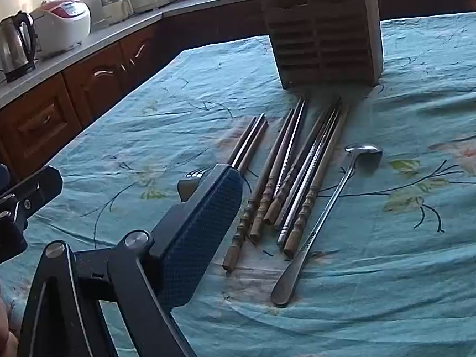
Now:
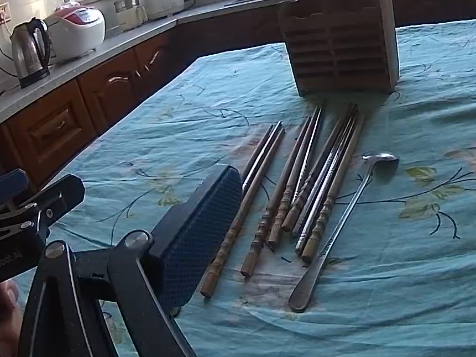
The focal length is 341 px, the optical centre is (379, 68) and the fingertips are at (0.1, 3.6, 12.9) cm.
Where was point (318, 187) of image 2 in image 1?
[300, 179]
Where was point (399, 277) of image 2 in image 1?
[383, 271]
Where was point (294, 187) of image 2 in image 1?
[276, 180]
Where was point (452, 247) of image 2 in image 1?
[437, 240]
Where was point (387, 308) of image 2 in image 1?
[371, 303]
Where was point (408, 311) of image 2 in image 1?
[393, 306]
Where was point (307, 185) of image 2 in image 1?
[289, 177]
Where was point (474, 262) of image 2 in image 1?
[459, 256]
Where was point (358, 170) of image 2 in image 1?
[341, 163]
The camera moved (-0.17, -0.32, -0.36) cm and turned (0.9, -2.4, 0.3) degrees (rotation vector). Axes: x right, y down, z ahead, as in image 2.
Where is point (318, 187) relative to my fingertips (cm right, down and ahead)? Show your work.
Same point in image 1: (300, 179)
Lens distortion: small
Corrected for the turn = (300, 179) rotated by (-0.9, 2.4, -0.3) degrees = (315, 184)
Disparity in x = 315 - 318 = -3 px, too small to triangulate
Depth: about 26.7 cm
Right of the camera: about -5.1 cm
Down from the camera: about 9.8 cm
From the fingertips = (right, down, depth) - fingertips = (-5.1, 9.8, 26.7) - (0.1, 3.6, 12.9) = (-5.2, 6.2, 13.8) cm
If I closed now, would that point be between the fingertips? no
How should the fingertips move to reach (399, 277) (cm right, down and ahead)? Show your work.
Same point in image 1: (383, 271)
Lens distortion: too large to triangulate
Depth: about 17.5 cm
Right of the camera: about 1.2 cm
Down from the camera: about 12.4 cm
From the fingertips = (right, down, depth) - fingertips = (1.2, 12.4, 17.5) - (0.1, 3.6, 12.9) = (1.1, 8.8, 4.6) cm
If I closed now, would that point be between the fingertips? no
